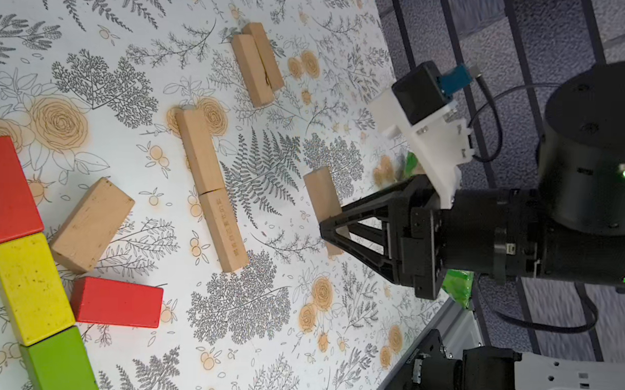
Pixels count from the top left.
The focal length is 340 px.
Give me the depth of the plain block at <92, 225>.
about 21.6 centimetres
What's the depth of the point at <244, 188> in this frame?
about 37.1 centimetres
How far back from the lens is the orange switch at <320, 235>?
No orange switch in view, so I can't say.
